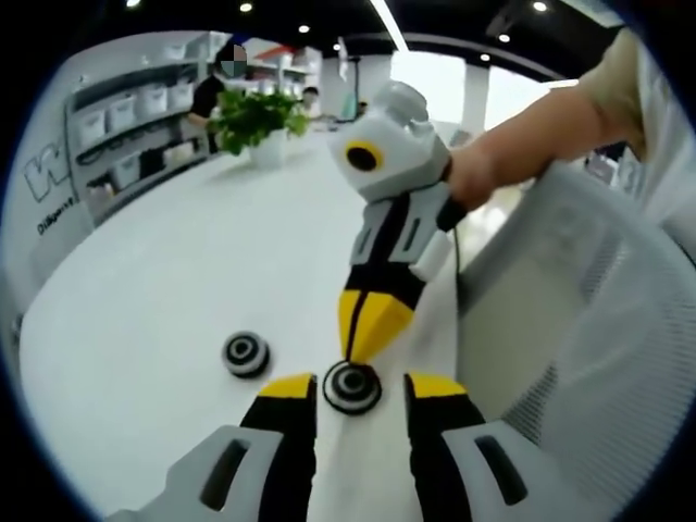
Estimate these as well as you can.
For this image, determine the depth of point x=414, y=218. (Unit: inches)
Approximately 5.8 in.
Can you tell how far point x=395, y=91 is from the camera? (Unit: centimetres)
Approximately 12.0 cm.
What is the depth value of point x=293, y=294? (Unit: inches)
Approximately 9.8 in.
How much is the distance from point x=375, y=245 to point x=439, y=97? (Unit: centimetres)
Approximately 522.9 cm.
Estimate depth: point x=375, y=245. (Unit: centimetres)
Approximately 17.0 cm.
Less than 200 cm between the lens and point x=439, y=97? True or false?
False.
